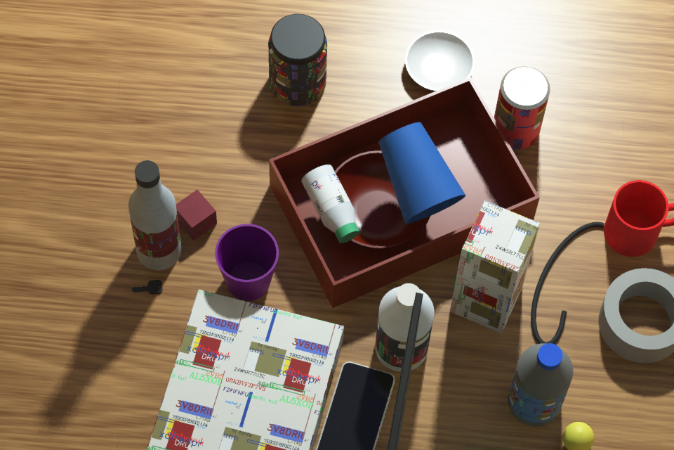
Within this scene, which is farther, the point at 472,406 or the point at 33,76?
the point at 33,76

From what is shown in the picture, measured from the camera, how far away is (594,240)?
8.303 feet

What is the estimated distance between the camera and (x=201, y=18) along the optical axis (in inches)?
104.97

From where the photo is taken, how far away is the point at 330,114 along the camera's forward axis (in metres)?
2.60

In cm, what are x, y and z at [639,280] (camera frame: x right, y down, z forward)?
(39.5, 7.2, 245.5)

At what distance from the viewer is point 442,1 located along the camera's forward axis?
2687 millimetres

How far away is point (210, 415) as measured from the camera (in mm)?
2357

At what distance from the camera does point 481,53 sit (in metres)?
2.65

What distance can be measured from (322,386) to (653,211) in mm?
516

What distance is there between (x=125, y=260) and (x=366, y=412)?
38.4 cm

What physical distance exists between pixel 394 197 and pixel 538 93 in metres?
0.24

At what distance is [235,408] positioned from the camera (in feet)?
7.75

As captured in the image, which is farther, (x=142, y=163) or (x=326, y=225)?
(x=326, y=225)

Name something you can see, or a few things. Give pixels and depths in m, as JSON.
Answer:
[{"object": "bottle", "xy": [331, 202], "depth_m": 2.450}, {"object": "can", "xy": [521, 105], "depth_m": 2.478}]

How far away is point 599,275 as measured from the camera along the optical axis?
8.233 ft

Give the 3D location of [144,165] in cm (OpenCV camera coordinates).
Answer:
(-23.5, -7.3, 230.6)

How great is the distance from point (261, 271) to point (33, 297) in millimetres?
303

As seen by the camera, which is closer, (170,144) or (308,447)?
(308,447)
